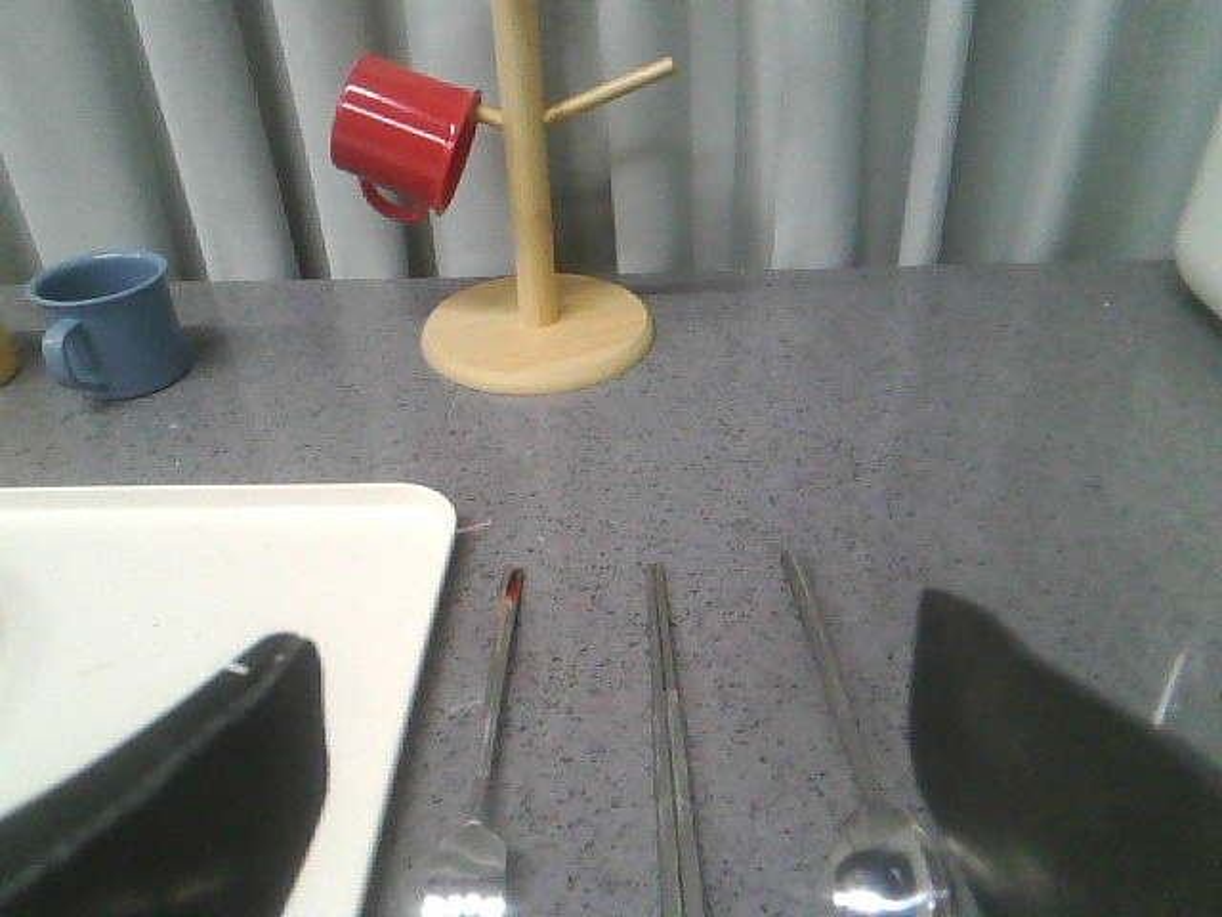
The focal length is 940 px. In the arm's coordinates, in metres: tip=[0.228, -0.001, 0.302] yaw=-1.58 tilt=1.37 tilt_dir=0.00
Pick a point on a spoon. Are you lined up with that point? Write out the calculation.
Spoon: at (881, 866)
Spot straight below the gripper: below the image
Gap right in the image ≈ 0.066 m
Gap up in the image ≈ 0.100 m
Image right, in the arm's axes = (cos(yaw), sin(yaw)) = (cos(-1.58), sin(-1.58)) = (-0.009, -1.000)
Image up, in the arm's axes = (-sin(yaw), cos(yaw)) = (1.000, -0.009)
Move = gap right × image right + gap up × image up = 0.066 × (-0.009, -1.000) + 0.100 × (1.000, -0.009) = (0.099, -0.067) m
Target = tip + move = (0.228, -0.001) + (0.099, -0.067) = (0.327, -0.068) m
Distance to move = √(0.099² + (-0.067)²) = 0.120 m
Lined up (within 0.02 m)? 0.120 ≥ 0.02, so no
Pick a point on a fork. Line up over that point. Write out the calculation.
Fork: at (493, 728)
Spot straight below the gripper: below the image
Gap right in the image ≈ -0.062 m
Gap up in the image ≈ 0.155 m
Image right, in the arm's axes = (cos(yaw), sin(yaw)) = (cos(-1.58), sin(-1.58)) = (-0.009, -1.000)
Image up, in the arm's axes = (-sin(yaw), cos(yaw)) = (1.000, -0.009)
Move = gap right × image right + gap up × image up = -0.062 × (-0.009, -1.000) + 0.155 × (1.000, -0.009) = (0.156, 0.061) m
Target = tip + move = (0.228, -0.001) + (0.156, 0.061) = (0.384, 0.060) m
Distance to move = √(0.156² + 0.061²) = 0.168 m
Lined up to begin with (within 0.02 m)? 0.168 ≥ 0.02, so no
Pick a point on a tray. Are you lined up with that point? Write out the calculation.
Tray: at (209, 574)
Spot straight below the gripper: below the image
Gap right in the image ≈ -0.197 m
Gap up in the image ≈ 0.244 m
Image right, in the arm's axes = (cos(yaw), sin(yaw)) = (cos(-1.58), sin(-1.58)) = (-0.009, -1.000)
Image up, in the arm's axes = (-sin(yaw), cos(yaw)) = (1.000, -0.009)
Move = gap right × image right + gap up × image up = -0.197 × (-0.009, -1.000) + 0.244 × (1.000, -0.009) = (0.246, 0.195) m
Target = tip + move = (0.228, -0.001) + (0.246, 0.195) = (0.474, 0.194) m
Distance to move = √(0.246² + 0.195²) = 0.314 m
Lined up (within 0.02 m)? 0.314 ≥ 0.02, so no
